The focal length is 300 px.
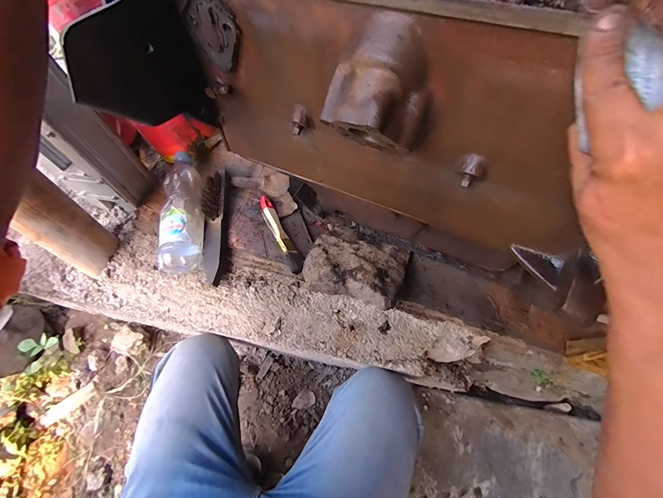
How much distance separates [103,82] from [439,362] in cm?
67.2

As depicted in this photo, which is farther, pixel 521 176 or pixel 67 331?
pixel 67 331

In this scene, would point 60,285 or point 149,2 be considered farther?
point 60,285

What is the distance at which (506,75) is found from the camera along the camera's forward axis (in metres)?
0.22

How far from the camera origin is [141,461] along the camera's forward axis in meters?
0.47

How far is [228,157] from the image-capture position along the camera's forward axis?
0.62 meters

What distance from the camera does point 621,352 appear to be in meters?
0.20

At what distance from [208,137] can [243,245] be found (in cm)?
25.2

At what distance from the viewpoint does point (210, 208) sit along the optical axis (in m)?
0.54

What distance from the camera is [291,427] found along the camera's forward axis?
2.514 ft

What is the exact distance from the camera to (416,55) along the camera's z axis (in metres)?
0.23

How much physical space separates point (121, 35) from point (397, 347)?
0.55m

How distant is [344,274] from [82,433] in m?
0.83

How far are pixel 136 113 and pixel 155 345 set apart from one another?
691mm

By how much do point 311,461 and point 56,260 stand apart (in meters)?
0.58

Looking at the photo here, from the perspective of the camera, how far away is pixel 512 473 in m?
0.71

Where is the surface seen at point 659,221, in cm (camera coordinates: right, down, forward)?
(18.2, -1.5, 16.6)

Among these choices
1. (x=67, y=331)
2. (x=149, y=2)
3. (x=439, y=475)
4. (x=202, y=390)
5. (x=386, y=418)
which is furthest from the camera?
(x=67, y=331)

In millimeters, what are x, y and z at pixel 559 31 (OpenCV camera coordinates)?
(144, -137, 189)

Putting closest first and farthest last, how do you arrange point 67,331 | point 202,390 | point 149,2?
point 149,2 → point 202,390 → point 67,331

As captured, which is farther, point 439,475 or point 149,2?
point 439,475

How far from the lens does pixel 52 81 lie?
0.39m

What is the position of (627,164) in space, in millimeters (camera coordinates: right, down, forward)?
(157, -45, 159)
